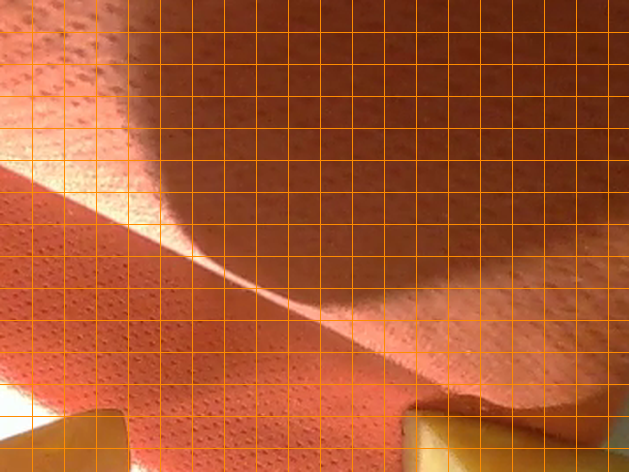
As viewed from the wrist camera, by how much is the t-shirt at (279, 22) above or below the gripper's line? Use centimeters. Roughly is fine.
up 6 centimeters
